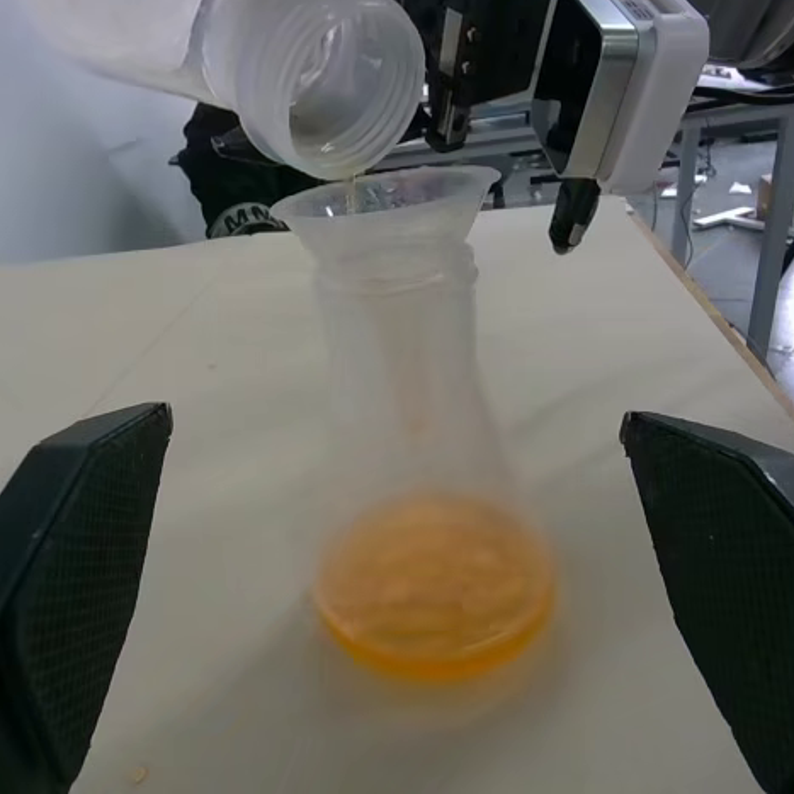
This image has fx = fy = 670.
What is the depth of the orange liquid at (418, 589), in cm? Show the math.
Real size ≈ 8.4 cm
Endpoints: (315, 589), (553, 589)
Size in pixels = 553 − 315 = 238 px
Depth = focal length × real size / size in pixels = 670 × 8.4 / 238 = 23.6 cm
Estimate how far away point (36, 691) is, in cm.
6.1
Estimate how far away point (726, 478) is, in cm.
7.5
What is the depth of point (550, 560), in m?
0.24
